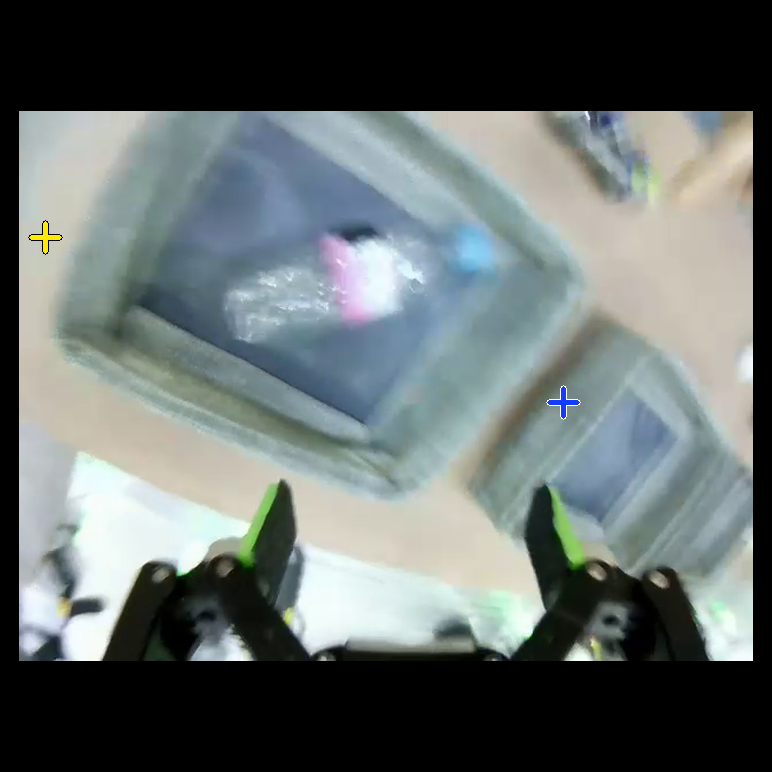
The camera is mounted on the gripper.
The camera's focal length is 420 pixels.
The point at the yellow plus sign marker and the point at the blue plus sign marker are 18.7 in apart.
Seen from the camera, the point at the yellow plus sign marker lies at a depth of 9.0 in.
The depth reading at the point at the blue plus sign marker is 14.8 in.
